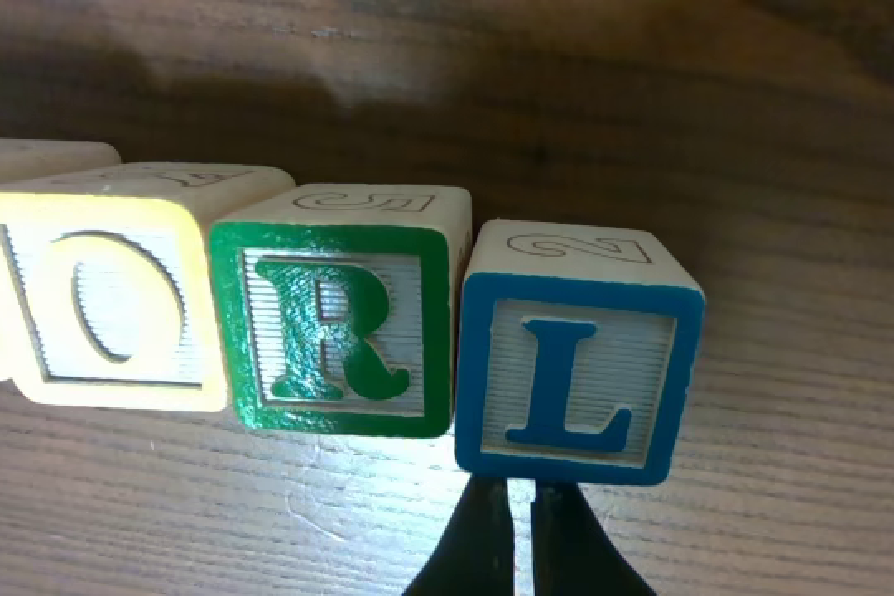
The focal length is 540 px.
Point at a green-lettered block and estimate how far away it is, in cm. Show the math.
Position in the image: (338, 257)
Edges: (219, 311), (454, 311)
Span in the image = 454 − 219 = 235 px
Actual span ≈ 3.0 cm
Distance from the camera = focal length × actual span / span in the image = 540 × 3.0 / 235 = 6.9 cm
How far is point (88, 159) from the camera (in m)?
0.085
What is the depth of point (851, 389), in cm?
10.2
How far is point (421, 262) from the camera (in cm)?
6.5
